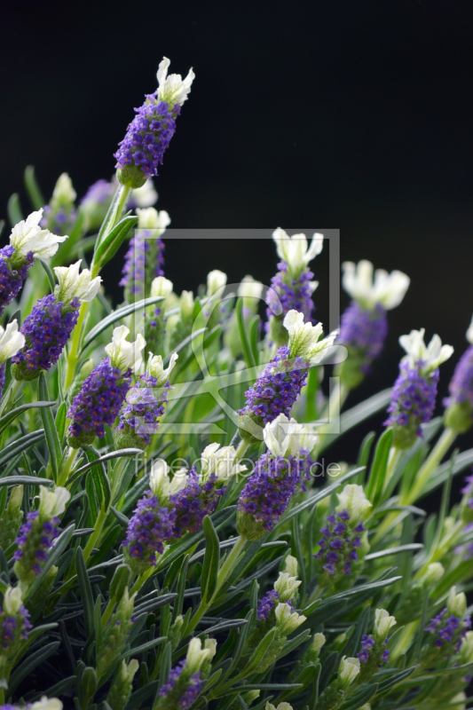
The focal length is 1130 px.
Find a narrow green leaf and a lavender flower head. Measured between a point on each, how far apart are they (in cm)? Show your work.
Narrow green leaf: pixel (50, 429), depth ≈ 31.1 cm
Lavender flower head: pixel (152, 128), depth ≈ 33.4 cm
Offset across the image ≈ 9.2 cm
Depth offset = 33.4 − 31.1 = 2.3 cm
Distance = √(offset across the image² + depth offset²) = √(9.2² + 2.3²) = 9.5 cm
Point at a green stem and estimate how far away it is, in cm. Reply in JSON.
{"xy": [83, 307], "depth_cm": 34.7}
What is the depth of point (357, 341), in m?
0.473
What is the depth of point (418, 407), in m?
0.384
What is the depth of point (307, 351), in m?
0.318
